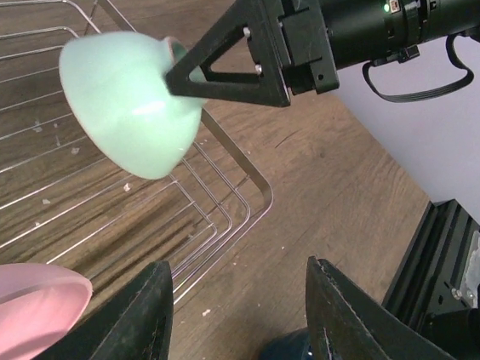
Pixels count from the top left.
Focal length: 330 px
With the dish rack located at 45,198 as the reference, the small mint-green bowl located at 144,126 lies to the right in the picture.
For the pink plate located at 21,308 versus the small mint-green bowl located at 144,126 in the camera frame, the vertical direction is down.
For the pink plate located at 21,308 to line up with the gripper, a person would need to move it in this view to the right.
The way the dish rack located at 45,198 must go, vertically in the frame, to land at the pink plate located at 21,308 is down.
toward the dish rack located at 45,198, the camera-relative depth direction for the small mint-green bowl located at 144,126: farther
